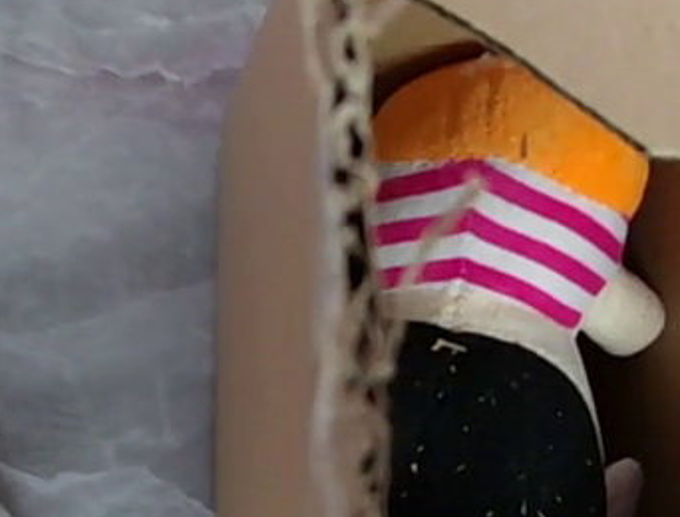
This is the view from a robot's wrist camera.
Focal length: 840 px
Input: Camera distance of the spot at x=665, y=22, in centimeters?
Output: The spot at x=665, y=22 sits about 13.9 cm away.
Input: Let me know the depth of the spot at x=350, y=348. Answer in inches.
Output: The spot at x=350, y=348 sits about 2.5 in away.
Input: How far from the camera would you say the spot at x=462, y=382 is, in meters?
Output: Looks like 0.203 m.
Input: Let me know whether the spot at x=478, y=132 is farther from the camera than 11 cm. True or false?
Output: true
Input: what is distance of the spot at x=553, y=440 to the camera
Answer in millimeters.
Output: 202 mm.
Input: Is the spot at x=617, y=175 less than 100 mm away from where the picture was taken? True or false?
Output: false
